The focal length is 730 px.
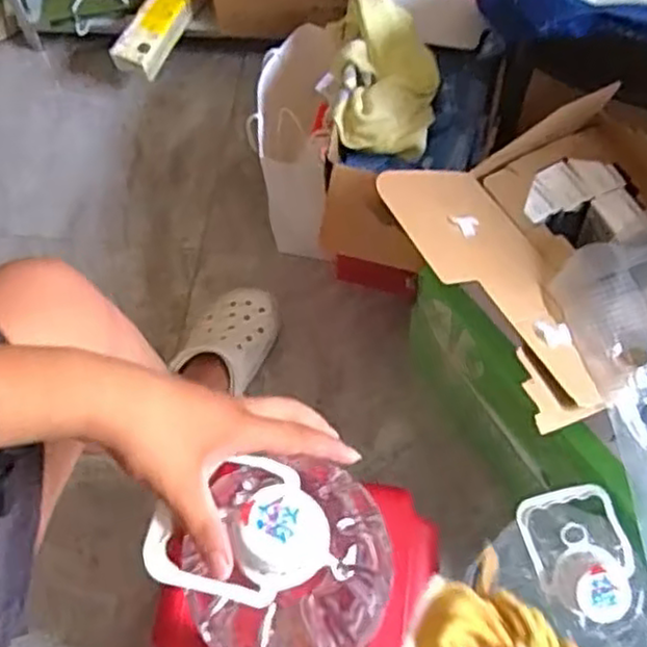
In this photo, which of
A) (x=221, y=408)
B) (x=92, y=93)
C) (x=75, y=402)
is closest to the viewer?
(x=75, y=402)

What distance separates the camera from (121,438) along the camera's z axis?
40.8 cm

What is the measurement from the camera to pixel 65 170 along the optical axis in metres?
1.27

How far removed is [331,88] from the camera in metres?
0.97

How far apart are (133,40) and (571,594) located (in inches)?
42.52

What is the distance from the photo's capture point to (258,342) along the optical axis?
1.04 m

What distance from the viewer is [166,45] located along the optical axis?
50.45 inches

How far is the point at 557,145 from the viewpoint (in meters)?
0.77

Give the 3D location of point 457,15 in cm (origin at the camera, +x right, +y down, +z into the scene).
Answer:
(19.0, -43.8, 101.0)

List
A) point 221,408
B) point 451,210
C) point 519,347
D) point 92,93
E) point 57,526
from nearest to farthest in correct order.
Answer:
point 221,408 < point 519,347 < point 451,210 < point 57,526 < point 92,93

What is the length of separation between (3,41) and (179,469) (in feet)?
4.29

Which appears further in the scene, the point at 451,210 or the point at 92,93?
the point at 92,93

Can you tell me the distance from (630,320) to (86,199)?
934mm

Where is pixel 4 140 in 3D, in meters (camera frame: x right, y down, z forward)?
(-0.592, -0.339, 1.315)

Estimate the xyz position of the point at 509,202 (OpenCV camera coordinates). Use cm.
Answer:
(19.1, -12.6, 74.7)

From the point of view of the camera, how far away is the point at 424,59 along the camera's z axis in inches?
39.87

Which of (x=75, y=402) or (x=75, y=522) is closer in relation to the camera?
(x=75, y=402)

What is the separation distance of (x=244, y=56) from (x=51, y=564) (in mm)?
943

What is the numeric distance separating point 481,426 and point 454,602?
2.183 ft

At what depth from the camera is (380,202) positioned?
667 mm

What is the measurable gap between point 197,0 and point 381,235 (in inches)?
28.84

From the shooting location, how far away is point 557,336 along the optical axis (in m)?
0.61

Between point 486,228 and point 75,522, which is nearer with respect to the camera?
point 486,228
